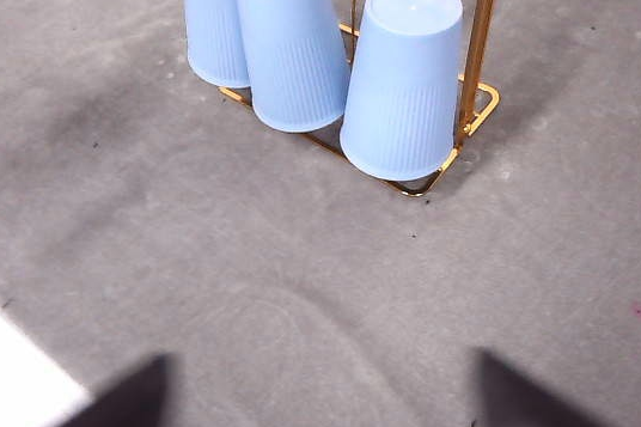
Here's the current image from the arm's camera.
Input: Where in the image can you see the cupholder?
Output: (x=480, y=49)
